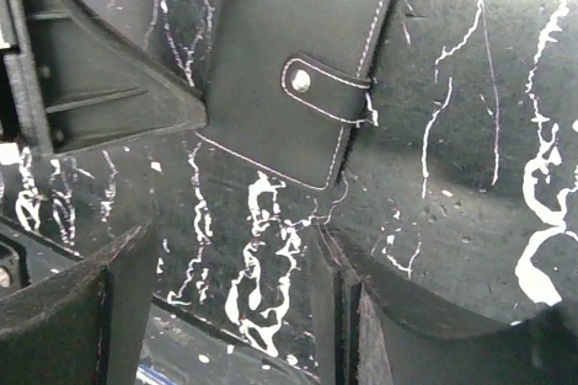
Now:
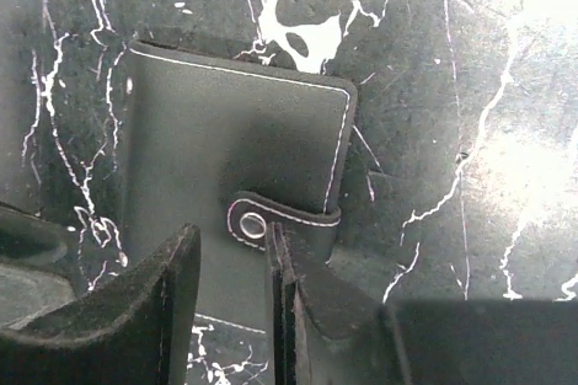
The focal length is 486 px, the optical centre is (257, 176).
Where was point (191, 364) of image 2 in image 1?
[268, 223]
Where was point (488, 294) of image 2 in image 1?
[519, 122]
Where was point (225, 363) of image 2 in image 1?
[295, 219]
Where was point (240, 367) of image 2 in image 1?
[307, 221]
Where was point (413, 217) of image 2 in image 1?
[444, 53]
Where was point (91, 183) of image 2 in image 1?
[192, 65]
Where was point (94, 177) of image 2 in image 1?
[194, 60]
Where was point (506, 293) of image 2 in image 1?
[534, 117]
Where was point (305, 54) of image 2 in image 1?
out of view
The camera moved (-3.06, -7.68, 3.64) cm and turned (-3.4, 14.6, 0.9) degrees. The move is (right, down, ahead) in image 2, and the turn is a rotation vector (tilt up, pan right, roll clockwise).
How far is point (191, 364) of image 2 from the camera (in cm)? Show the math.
Match in image 1: (268, 223)
Lens distortion: small
Corrected for the turn = (268, 223) rotated by (3.4, -14.6, -0.9) degrees = (143, 196)
Parallax in y = 196 − 364 = -168 px
Pixels from centre = 196 − 176 = 20 px
Depth = (focal length × move down − pixels from centre × move ahead) ÷ parallax = (486 × (-7.68) − 20 × 3.64) ÷ (-168) = (-3732.48 − 72.8) ÷ (-168) = -3805.28 ÷ (-168) = 22.7 cm
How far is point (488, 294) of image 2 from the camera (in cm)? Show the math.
Match in image 1: (519, 122)
Lens distortion: small
Corrected for the turn = (519, 122) rotated by (3.4, -14.6, -0.9) degrees = (376, 96)
Parallax in y = 96 − 294 = -198 px
Pixels from centre = 96 − 176 = -80 px
Depth = (focal length × move down − pixels from centre × move ahead) ÷ parallax = (486 × (-7.68) − (-80) × 3.64) ÷ (-198) = (-3732.48 − (-291.2)) ÷ (-198) = -3441.28 ÷ (-198) = 17.4 cm
